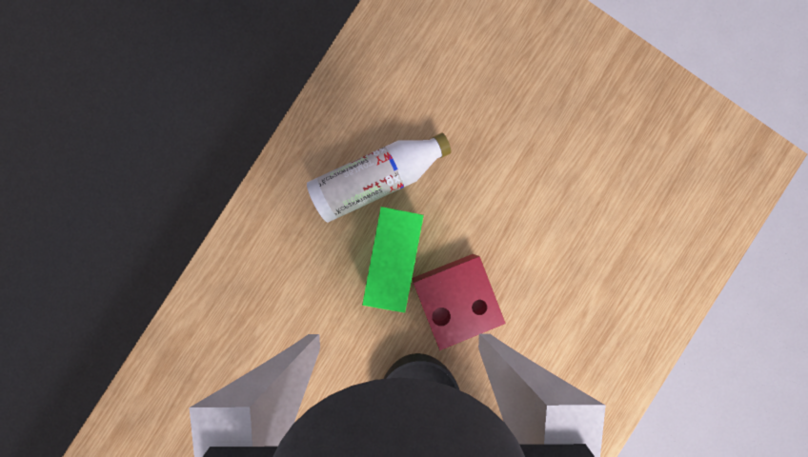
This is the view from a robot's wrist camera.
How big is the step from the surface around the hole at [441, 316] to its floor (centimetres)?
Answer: About 2.0 cm
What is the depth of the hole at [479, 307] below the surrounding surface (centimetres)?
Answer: About 1.9 cm
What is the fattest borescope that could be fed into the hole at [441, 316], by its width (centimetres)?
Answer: About 2.5 cm
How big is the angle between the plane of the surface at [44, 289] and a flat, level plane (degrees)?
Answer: About 90 deg
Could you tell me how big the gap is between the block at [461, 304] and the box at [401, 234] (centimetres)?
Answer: About 0.7 cm
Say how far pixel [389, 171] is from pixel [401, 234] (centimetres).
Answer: About 7.9 cm
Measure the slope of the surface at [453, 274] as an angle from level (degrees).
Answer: About 0 deg
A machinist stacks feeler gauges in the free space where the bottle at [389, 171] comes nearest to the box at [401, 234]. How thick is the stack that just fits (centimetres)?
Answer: About 1.4 cm
